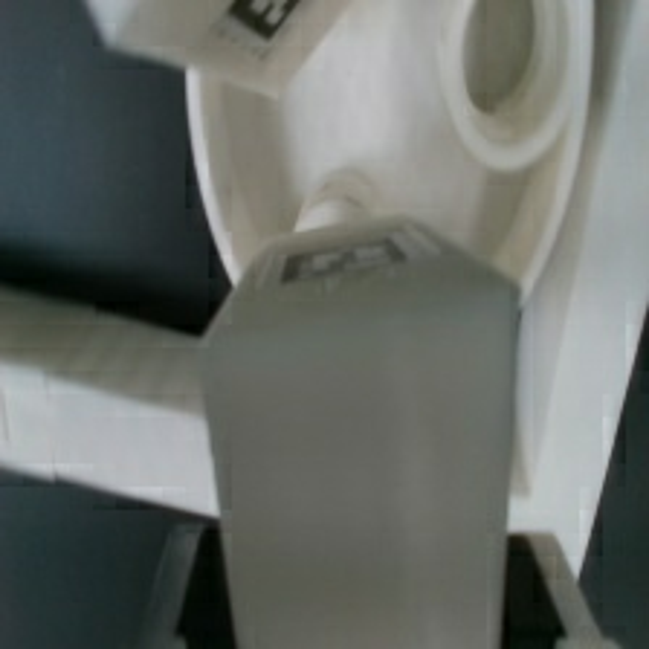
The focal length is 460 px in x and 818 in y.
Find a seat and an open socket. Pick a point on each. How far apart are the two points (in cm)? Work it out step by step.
Seat: at (349, 131), depth: about 14.1 cm
Open socket: at (511, 73), depth: about 13.4 cm
Offset across the image: about 4.8 cm
Depth offset = 14.1 - 13.4 = 0.7 cm
Distance = sqrt(offset across the image^2 + depth offset^2) = sqrt(4.8^2 + 0.7^2) = 4.9 cm
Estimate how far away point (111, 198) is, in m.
0.161
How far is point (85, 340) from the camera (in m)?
0.158
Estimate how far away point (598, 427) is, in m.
0.131
